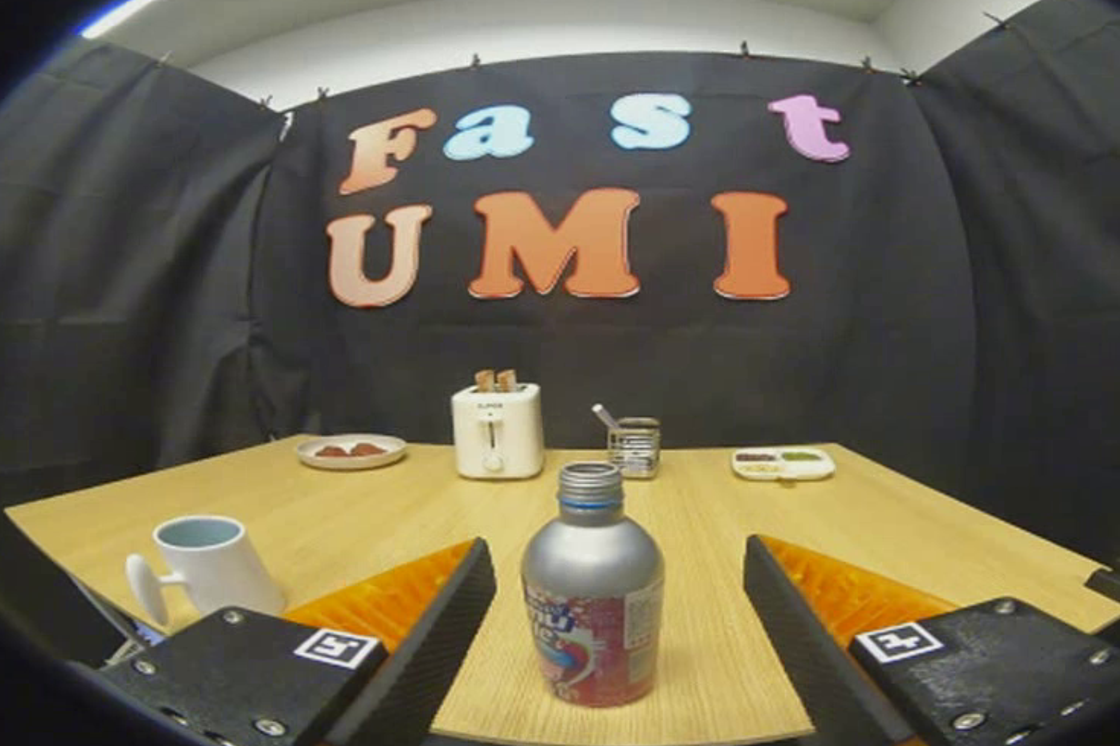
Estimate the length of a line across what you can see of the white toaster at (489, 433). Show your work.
Real span: about 14.2 cm
Opposite edges: (452, 436), (542, 429)
Apparent span = sqrt((542 - 452)^2 + (436 - 429)^2) = 90 px
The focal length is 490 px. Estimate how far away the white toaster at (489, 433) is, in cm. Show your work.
Distance = focal length * real span / apparent span = 490 * 14.2 / 90 = 77.3 cm
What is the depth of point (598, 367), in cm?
96.5
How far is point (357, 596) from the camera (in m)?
0.101
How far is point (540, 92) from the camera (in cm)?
102.8
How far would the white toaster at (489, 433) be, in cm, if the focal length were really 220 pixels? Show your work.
Distance = focal length * real span / apparent span = 220 * 14.2 / 90 = 34.7 cm
